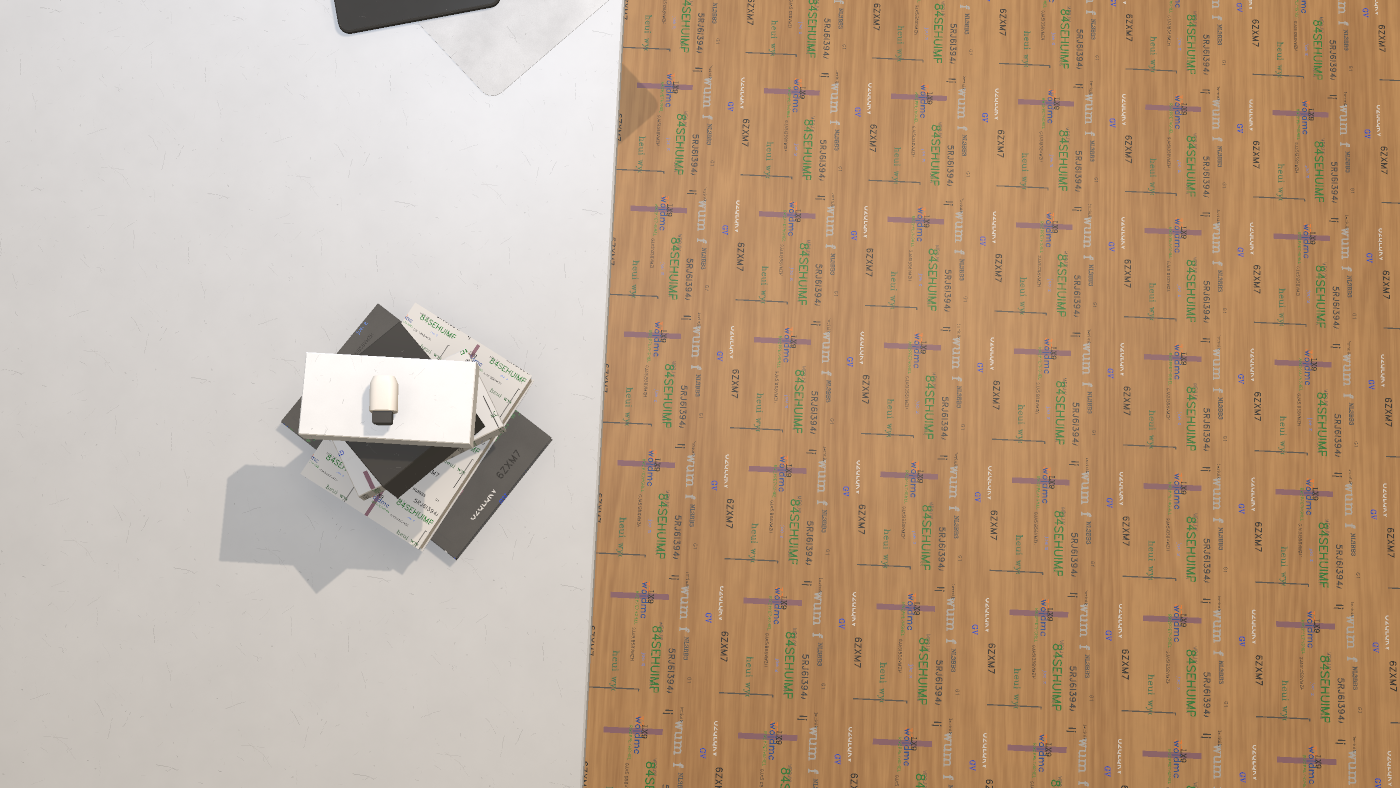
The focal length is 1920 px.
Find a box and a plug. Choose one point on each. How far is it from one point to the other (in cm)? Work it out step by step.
Box: at (421, 400), depth ~ 161.8 cm
Plug: at (383, 399), depth ~ 159.8 cm
Gap across the image ~ 2.9 cm
Depth gap = 161.8 - 159.8 = 2.0 cm
Total distance = sqrt(gap across the image**2 + depth gap**2) = sqrt(2.9**2 + 2.0**2) = 3.5 cm
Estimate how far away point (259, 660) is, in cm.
176.0
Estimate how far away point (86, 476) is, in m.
1.788
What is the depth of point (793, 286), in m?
2.606
